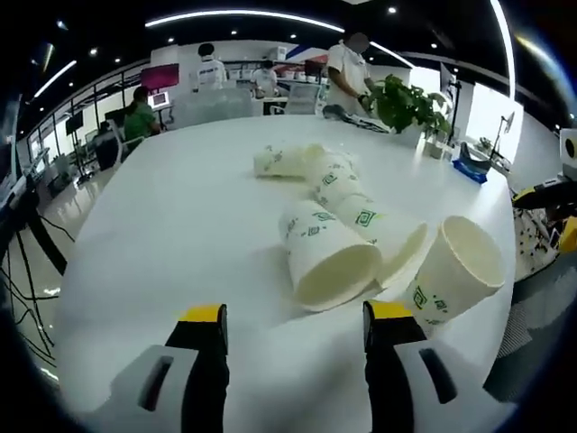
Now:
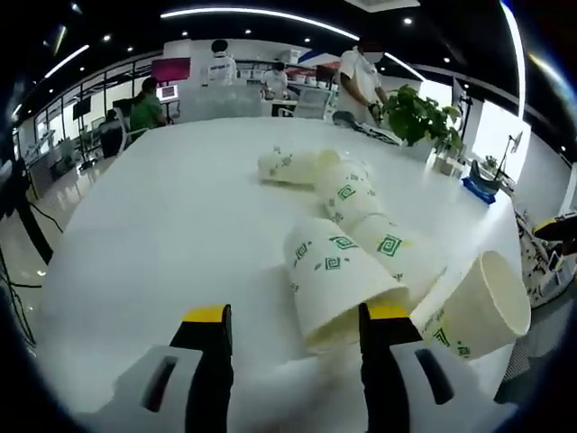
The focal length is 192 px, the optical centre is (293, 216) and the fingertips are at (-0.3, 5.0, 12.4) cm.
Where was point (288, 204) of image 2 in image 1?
[281, 195]
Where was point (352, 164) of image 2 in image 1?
[335, 155]
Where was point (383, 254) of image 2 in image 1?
[360, 226]
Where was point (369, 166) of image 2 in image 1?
[354, 155]
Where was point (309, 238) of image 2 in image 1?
[296, 215]
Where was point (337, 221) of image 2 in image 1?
[323, 204]
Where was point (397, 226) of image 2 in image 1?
[372, 202]
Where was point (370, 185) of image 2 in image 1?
[351, 171]
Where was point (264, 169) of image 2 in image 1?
[259, 166]
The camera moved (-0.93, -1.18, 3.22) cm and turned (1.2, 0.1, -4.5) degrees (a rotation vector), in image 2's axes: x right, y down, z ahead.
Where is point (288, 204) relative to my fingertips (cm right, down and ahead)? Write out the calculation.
Match in image 1: (281, 195)
Lens distortion: small
With the camera's turn undone = (281, 195) rotated by (-1.2, -0.1, 4.5) degrees = (282, 198)
Shift in x = 282 − 288 = -6 px, too small to triangulate
Estimated depth ≈ 26.2 cm
Right of the camera = (x − centre x) × depth / focal length = (288 − 293) × 26.2 / 192 = -0.7 cm
Down from the camera = (y − centre y) × depth / focal length = (204 − 216) × 26.2 / 192 = -1.6 cm
From the fingertips = (right, down, depth) − fingertips = (-0.7, -1.6, 26.2) − (-0.3, 5.0, 12.4) = (-0.4, -6.6, 13.8) cm
If I closed now, would that point be between the fingertips? no
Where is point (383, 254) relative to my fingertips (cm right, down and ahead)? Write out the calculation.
Match in image 1: (360, 226)
Lens distortion: too large to triangulate
Estimated depth ≈ 13.1 cm
Right of the camera ≈ 6.8 cm
Down from the camera ≈ 2.9 cm
From the fingertips = (right, down, depth) − fingertips = (6.8, 2.9, 13.1) − (-0.3, 5.0, 12.4) = (7.1, -2.1, 0.7) cm
If I closed now, would that point be between the fingertips? no
